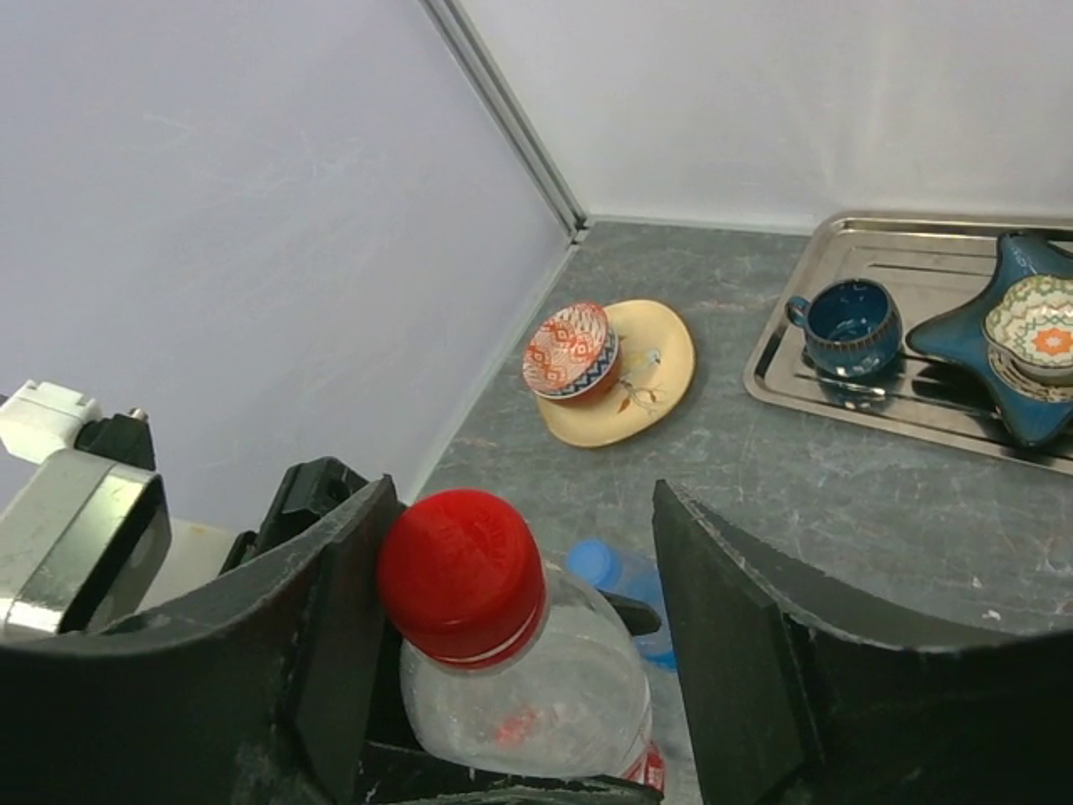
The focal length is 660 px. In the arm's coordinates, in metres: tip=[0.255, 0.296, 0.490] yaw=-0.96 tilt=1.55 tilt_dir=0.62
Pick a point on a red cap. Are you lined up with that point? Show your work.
Red cap: pixel (460, 571)
Spot straight below the gripper: (846, 790)
Error right in the image ≈ -0.003 m
Error up in the image ≈ -0.026 m, after correcting for the viewing angle (in raw pixels, the point is above the landing spot)
Image right, in the arm's axes = (cos(yaw), sin(yaw)) = (cos(-0.96), sin(-0.96)) = (0.574, -0.819)
Image up, in the arm's axes = (-sin(yaw), cos(yaw)) = (0.819, 0.574)
Move = error right × image right + error up × image up = -0.003 × (0.574, -0.819) + (-0.026) × (0.819, 0.574) = (-0.023, -0.012) m
Goal = tip + move = (0.255, 0.296) + (-0.023, -0.012) = (0.232, 0.284) m
Length of the move = √((-0.023)² + (-0.012)²) = 0.026 m
Lined up (within 0.02 m)? 0.026 ≥ 0.02, so no
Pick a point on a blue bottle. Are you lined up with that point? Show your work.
Blue bottle: pixel (627, 574)
Spot straight below the gripper: (846, 790)
Error right in the image ≈ -0.077 m
Error up in the image ≈ 0.108 m
Image right, in the arm's axes = (cos(yaw), sin(yaw)) = (cos(-0.96), sin(-0.96)) = (0.574, -0.819)
Image up, in the arm's axes = (-sin(yaw), cos(yaw)) = (0.819, 0.574)
Move = error right × image right + error up × image up = -0.077 × (0.574, -0.819) + 0.108 × (0.819, 0.574) = (0.044, 0.125) m
Goal = tip + move = (0.255, 0.296) + (0.044, 0.125) = (0.299, 0.421) m
Length of the move = √(0.044² + 0.125²) = 0.133 m
Lined up (within 0.02 m)? 0.133 ≥ 0.02, so no
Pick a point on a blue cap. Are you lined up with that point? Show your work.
Blue cap: pixel (594, 562)
Spot straight below the gripper: (846, 790)
Error right in the image ≈ -0.089 m
Error up in the image ≈ 0.108 m
Image right, in the arm's axes = (cos(yaw), sin(yaw)) = (cos(-0.96), sin(-0.96)) = (0.574, -0.819)
Image up, in the arm's axes = (-sin(yaw), cos(yaw)) = (0.819, 0.574)
Move = error right × image right + error up × image up = -0.089 × (0.574, -0.819) + 0.108 × (0.819, 0.574) = (0.037, 0.135) m
Goal = tip + move = (0.255, 0.296) + (0.037, 0.135) = (0.292, 0.431) m
Length of the move = √(0.037² + 0.135²) = 0.140 m
Lined up (within 0.02 m)? 0.140 ≥ 0.02, so no
